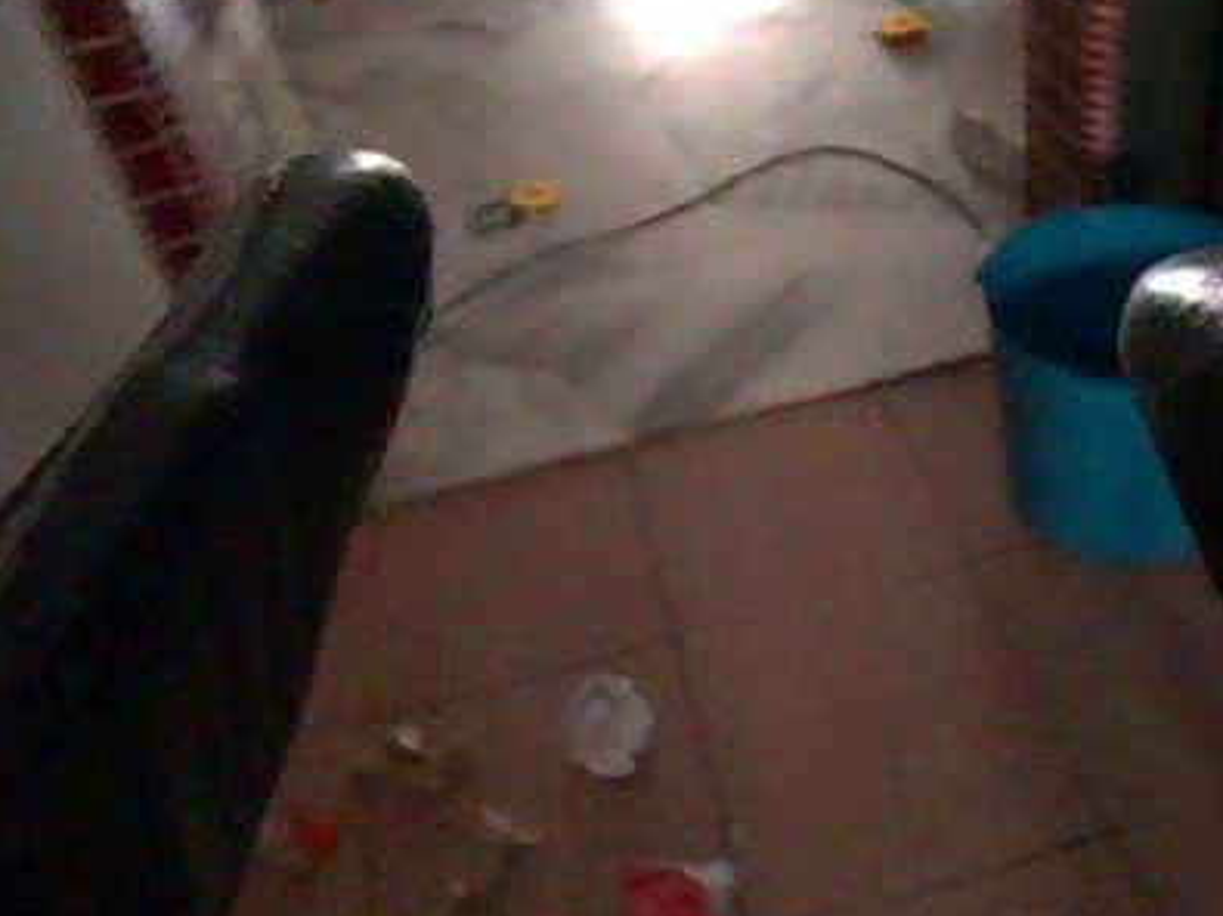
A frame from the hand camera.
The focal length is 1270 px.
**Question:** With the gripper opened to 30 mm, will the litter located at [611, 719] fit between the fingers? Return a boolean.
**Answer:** false

